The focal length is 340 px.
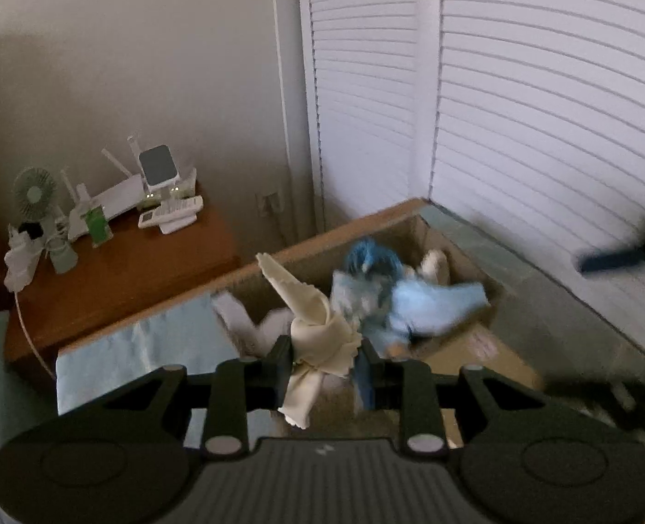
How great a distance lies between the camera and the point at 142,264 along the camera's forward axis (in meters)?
0.524

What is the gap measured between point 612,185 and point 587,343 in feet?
0.560

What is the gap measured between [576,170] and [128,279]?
0.641 meters

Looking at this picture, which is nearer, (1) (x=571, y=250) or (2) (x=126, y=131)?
(1) (x=571, y=250)

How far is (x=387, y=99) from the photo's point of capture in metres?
0.576

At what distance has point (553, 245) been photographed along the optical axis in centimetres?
35.7

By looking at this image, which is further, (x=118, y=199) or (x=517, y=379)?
(x=118, y=199)

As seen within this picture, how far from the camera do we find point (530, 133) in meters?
0.332

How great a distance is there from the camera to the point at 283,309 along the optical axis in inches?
11.63

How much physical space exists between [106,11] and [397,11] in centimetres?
60.7

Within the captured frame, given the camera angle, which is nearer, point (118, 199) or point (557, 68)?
point (557, 68)

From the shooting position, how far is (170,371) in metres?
0.089

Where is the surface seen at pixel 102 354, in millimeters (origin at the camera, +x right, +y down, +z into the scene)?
(-242, 101, 312)

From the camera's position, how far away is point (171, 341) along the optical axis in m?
0.327

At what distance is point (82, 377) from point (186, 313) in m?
0.143

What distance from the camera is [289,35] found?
71.9cm

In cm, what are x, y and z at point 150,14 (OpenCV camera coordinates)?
(-38.1, -54.8, 54.3)

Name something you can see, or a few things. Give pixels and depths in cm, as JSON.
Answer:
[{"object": "knotted cream cloth", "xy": [317, 326], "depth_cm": 13.3}]
